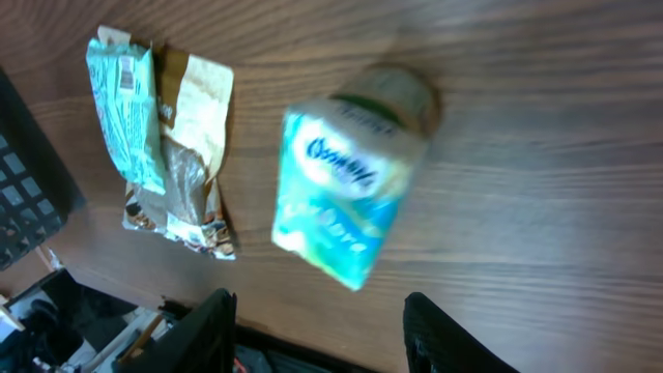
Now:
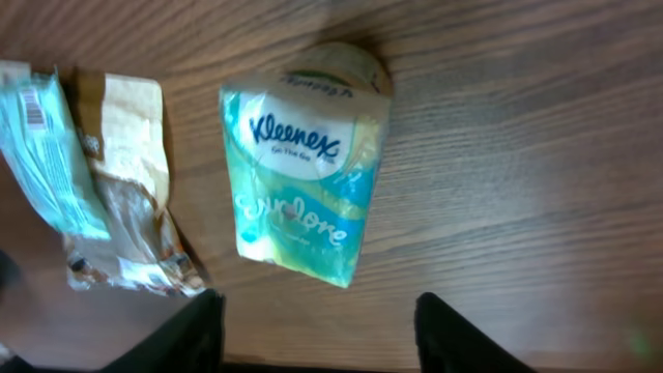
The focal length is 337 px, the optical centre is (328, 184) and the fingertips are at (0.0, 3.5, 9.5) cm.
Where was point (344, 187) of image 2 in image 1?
[370, 211]
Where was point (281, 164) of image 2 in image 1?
[323, 180]
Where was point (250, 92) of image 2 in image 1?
[310, 116]
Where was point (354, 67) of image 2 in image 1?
[406, 99]
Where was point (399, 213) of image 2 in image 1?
[422, 231]
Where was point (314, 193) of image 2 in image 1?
[345, 209]
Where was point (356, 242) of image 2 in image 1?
[373, 256]
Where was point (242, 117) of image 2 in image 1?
[299, 135]
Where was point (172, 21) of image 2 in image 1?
[253, 21]
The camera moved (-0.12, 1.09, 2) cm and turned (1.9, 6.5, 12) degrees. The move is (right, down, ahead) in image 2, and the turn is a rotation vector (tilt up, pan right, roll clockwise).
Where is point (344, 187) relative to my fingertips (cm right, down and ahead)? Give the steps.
Match in image 1: (370, 211)
Lens distortion: small
Without the rotation = (370, 211) rotated by (-1.9, -6.5, -12) degrees = (338, 217)
Parallax in y = 217 - 187 = 30 px
Pixels from centre = 217 - 184 = 33 px
Depth = (focal length × move down - pixels from centre × move ahead) / parallax = (337 × 1.09 - 33 × 2) / 30 = (367.33 - 66) / 30 = 301.33 / 30 = 10.0 cm
Right of the camera = (x - centre x) × depth / focal length = (344 - 328) × 10.0 / 337 = 0.5 cm
Down from the camera = (y - centre y) × depth / focal length = (187 - 184) × 10.0 / 337 = 0.1 cm
Offset = (right, down, depth) - fingertips = (0.5, 0.1, 10.0) - (0.0, 3.5, 9.5) = (0.5, -3.4, 0.5) cm
Between the fingers? no
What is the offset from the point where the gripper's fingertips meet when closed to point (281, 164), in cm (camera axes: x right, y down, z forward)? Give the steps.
Match in image 1: (323, 180)
Lens distortion: small
Without the rotation = (323, 180) rotated by (-1.9, -6.5, -12) degrees = (285, 196)
Parallax in y = 196 - 164 = 32 px
Pixels from centre = 196 - 184 = 12 px
Depth = (focal length × move down - pixels from centre × move ahead) / parallax = (337 × 1.09 - 12 × 2) / 32 = (367.33 - 24) / 32 = 343.33 / 32 = 10.7 cm
Right of the camera = (x - centre x) × depth / focal length = (281 - 328) × 10.7 / 337 = -1.5 cm
Down from the camera = (y - centre y) × depth / focal length = (164 - 184) × 10.7 / 337 = -0.6 cm
Offset = (right, down, depth) - fingertips = (-1.5, -0.6, 10.7) - (0.0, 3.5, 9.5) = (-1.5, -4.1, 1.2) cm
Between the fingers? no
